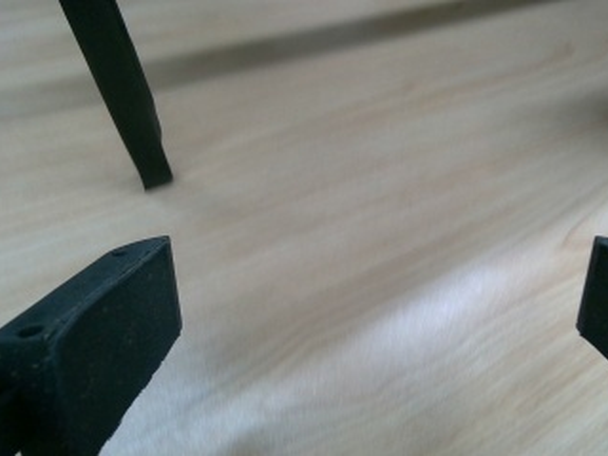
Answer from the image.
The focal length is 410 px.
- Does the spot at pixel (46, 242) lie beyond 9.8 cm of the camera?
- Yes.
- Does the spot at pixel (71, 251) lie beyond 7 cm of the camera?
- Yes.
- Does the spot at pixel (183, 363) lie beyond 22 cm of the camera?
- No.
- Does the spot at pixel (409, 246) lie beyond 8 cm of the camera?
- Yes.
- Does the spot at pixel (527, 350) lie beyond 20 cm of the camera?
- No.
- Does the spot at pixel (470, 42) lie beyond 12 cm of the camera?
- Yes.
